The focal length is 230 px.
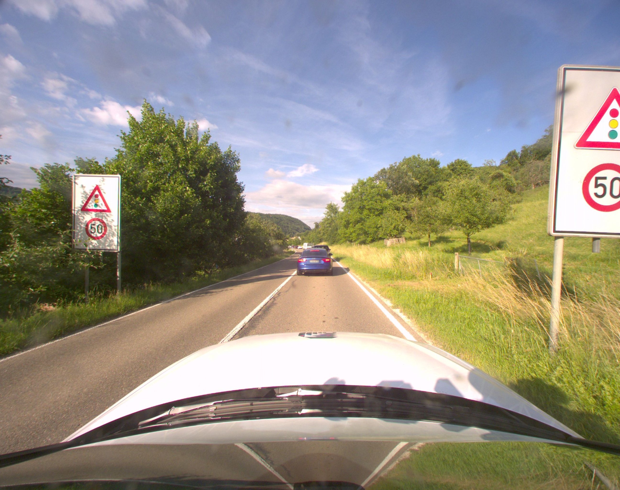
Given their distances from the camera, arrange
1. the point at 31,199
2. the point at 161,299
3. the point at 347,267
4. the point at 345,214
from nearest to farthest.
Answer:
the point at 161,299, the point at 31,199, the point at 347,267, the point at 345,214

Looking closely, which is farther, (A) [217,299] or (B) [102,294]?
(B) [102,294]

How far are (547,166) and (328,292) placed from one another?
225 inches

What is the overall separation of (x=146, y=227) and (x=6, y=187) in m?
3.39

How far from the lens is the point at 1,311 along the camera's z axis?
184 inches

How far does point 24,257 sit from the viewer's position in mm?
4562

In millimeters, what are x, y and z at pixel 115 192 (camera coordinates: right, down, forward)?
(-5289, -1351, 6166)

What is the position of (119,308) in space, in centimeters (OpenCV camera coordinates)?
(-460, 152, 549)

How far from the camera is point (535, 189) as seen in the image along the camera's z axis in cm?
324

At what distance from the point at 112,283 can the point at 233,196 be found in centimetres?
697

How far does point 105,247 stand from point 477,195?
17.5m

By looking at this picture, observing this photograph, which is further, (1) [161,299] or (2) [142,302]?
(1) [161,299]

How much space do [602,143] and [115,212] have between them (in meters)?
9.39

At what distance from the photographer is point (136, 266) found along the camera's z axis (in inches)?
348

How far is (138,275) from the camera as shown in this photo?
30.8ft

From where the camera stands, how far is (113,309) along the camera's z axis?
222 inches

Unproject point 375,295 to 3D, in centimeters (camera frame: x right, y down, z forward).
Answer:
(183, 153, 690)

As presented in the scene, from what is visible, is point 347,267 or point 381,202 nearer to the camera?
point 347,267

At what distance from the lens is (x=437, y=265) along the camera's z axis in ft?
36.5

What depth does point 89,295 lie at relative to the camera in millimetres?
8615

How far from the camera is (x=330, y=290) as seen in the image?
7.70 meters

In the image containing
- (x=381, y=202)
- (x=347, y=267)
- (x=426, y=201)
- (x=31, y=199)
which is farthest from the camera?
(x=381, y=202)

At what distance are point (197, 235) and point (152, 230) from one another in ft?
5.99
